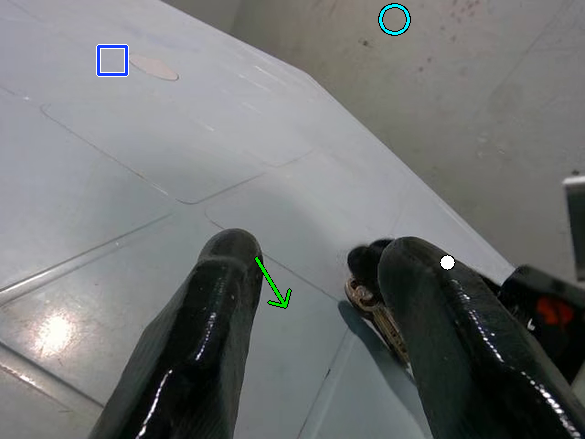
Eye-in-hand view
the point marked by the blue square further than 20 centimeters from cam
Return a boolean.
True
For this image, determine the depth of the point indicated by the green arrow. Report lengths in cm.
That's 18 centimeters.
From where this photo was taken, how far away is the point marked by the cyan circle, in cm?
Roughly 85 centimeters from the viewpoint.
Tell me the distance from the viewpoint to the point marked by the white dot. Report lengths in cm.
Roughly 8 centimeters.
